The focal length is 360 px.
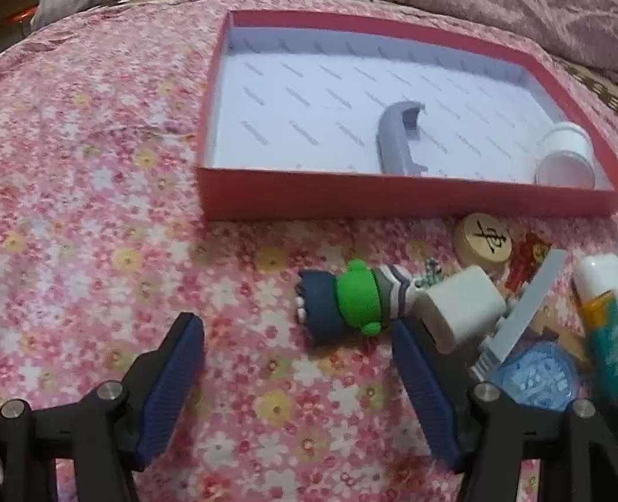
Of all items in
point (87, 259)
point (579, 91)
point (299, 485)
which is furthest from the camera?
point (579, 91)

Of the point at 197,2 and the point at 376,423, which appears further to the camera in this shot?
the point at 197,2

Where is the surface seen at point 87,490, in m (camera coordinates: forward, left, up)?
(0.045, 0.039, -0.045)

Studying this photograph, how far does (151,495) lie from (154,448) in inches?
1.99

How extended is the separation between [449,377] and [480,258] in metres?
0.084

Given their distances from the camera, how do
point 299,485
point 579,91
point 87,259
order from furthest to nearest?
point 579,91, point 87,259, point 299,485

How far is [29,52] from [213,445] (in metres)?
0.418

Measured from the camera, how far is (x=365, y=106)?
0.208 m

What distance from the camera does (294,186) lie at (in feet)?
0.444

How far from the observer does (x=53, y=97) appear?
0.614 feet

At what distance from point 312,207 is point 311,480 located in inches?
4.23

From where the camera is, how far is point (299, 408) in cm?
11.8

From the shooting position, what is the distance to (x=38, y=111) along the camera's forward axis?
0.180 meters

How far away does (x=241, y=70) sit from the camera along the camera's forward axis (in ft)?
0.717

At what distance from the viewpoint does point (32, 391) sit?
10.3 centimetres

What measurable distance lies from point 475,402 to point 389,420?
54mm

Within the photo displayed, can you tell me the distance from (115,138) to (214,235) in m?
0.088

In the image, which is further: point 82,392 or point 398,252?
point 398,252

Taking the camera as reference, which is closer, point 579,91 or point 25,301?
point 25,301

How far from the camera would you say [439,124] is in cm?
21.0

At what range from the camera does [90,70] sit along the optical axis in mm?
212

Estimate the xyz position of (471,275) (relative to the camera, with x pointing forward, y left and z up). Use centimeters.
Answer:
(12.7, -6.2, -1.0)

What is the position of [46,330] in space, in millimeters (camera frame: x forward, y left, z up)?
(118, 109, -35)
